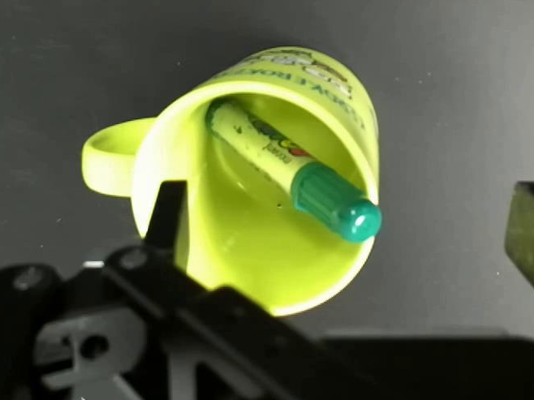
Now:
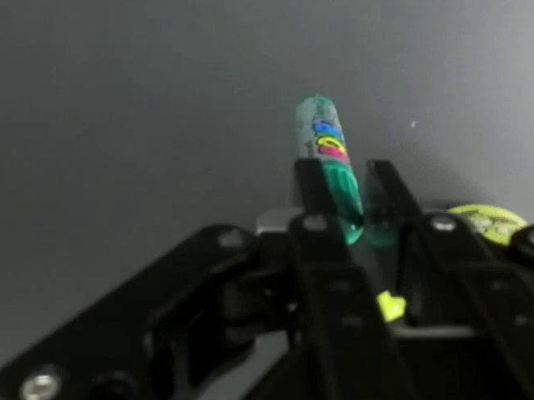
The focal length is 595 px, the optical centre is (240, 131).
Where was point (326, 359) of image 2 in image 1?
on the gripper
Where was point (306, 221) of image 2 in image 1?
on the gripper
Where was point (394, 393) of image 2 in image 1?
on the gripper
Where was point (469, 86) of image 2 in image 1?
out of view
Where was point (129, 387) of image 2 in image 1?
on the gripper
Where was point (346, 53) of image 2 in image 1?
out of view
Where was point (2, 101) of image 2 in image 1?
out of view
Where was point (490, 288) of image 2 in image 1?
on the gripper
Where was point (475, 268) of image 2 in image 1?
on the gripper
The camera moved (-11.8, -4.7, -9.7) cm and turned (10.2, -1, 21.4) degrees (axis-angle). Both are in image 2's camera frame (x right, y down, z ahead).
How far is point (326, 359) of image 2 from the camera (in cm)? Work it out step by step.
Same point in image 1: it moves with the camera, so can't triangulate
Depth ≈ 8.1 cm
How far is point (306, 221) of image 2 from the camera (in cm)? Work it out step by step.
Same point in image 1: it moves with the camera, so can't triangulate
Depth ≈ 12.9 cm
